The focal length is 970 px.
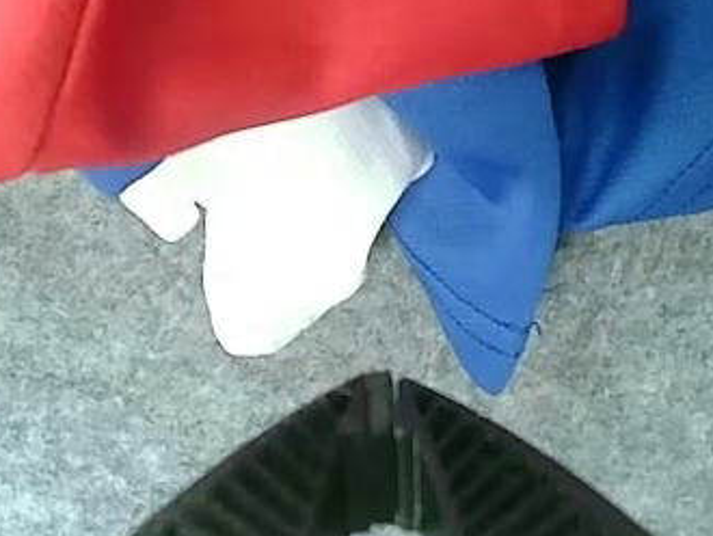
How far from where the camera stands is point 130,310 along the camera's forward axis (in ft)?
0.807

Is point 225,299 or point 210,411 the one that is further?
point 210,411

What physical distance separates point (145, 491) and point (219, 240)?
0.090 m

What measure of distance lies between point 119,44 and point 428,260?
9.5 cm

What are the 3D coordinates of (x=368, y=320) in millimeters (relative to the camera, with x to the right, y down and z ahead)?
(3, 13, 237)

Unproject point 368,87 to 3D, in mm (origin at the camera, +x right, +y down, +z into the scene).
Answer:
(2, -28, 148)

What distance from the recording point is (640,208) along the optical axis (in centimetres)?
18.6

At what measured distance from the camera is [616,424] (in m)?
0.233

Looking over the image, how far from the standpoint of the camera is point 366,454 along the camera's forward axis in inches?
4.68

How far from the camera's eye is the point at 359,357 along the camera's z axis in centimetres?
24.0

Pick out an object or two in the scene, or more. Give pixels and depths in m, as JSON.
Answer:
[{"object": "blue shirt", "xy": [694, 37], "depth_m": 0.170}]

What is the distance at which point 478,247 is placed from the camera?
0.619 feet

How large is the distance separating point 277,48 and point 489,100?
0.043 meters

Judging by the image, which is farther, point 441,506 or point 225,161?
point 225,161

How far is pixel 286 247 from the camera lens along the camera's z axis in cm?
19.3

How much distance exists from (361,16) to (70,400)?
0.499 ft

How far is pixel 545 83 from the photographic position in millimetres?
165

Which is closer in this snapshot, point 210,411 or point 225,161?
point 225,161
